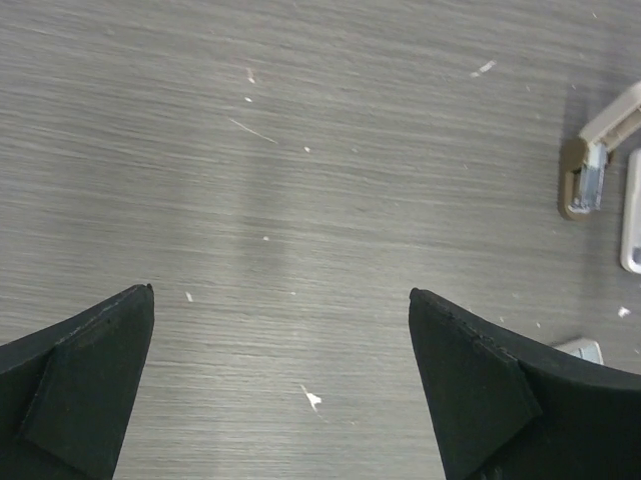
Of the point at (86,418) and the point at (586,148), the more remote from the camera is the point at (586,148).
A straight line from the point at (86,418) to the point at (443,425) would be 0.09 metres long.
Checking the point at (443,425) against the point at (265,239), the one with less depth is the point at (443,425).
